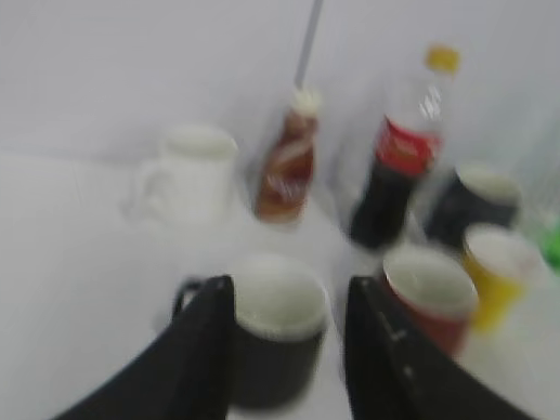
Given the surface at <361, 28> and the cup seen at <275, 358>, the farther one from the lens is the surface at <361, 28>.
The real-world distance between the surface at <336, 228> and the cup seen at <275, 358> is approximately 11.0 inches.
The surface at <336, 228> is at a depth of 24.7 inches.
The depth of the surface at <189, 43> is 22.9 inches.
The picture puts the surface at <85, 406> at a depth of 2.8 inches.
